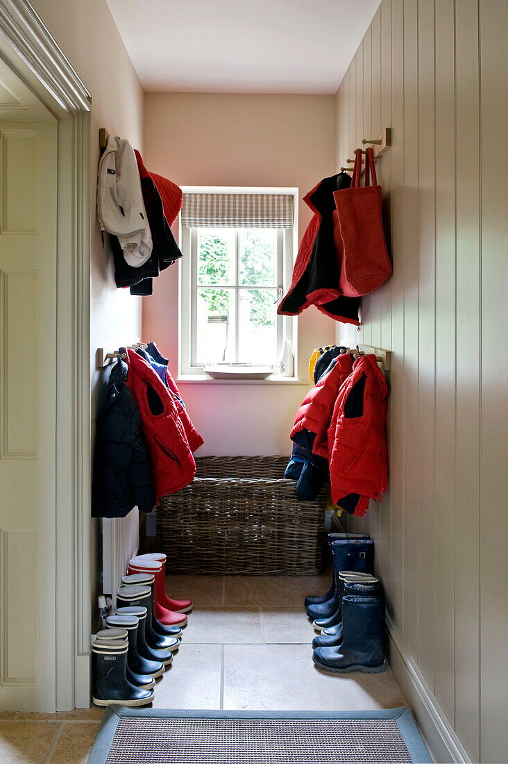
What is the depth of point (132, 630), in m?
2.312
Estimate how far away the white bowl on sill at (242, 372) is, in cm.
367.2
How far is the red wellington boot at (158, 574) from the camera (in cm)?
268.9
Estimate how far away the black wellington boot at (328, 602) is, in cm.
266.6
